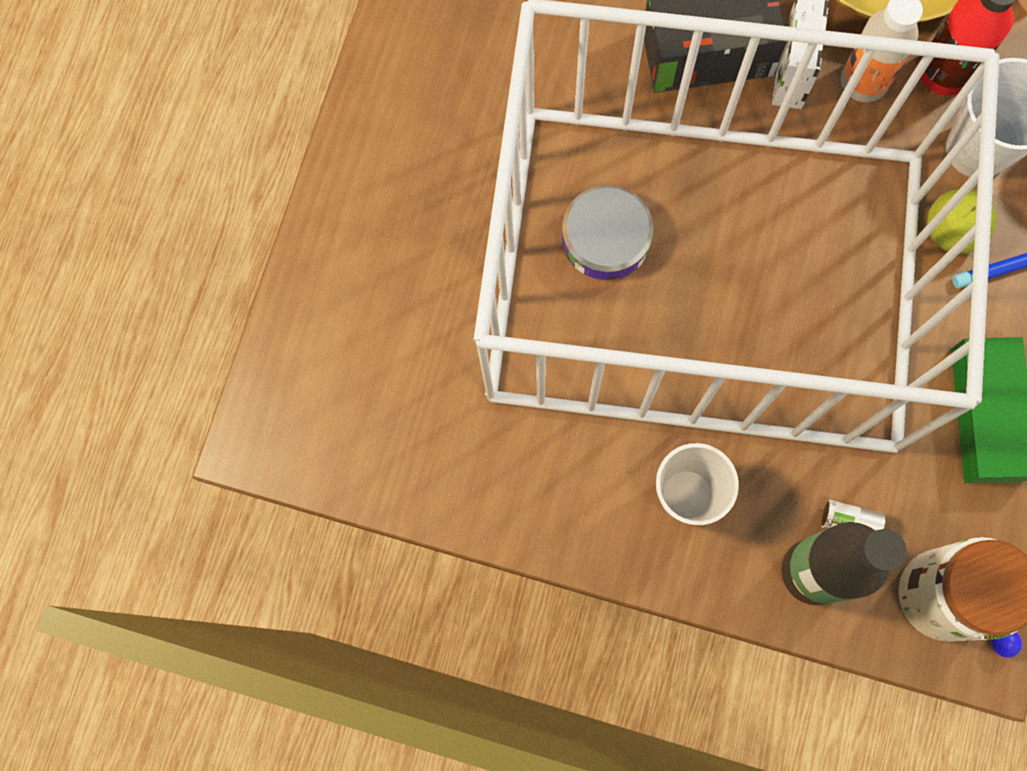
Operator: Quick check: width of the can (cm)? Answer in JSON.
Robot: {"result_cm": 8.4}
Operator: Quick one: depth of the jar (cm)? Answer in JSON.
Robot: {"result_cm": 96.9}
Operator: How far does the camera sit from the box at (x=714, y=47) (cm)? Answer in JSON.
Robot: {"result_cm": 113.7}
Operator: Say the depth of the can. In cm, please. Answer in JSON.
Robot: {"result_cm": 113.9}
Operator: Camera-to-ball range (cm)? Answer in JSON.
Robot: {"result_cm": 106.1}
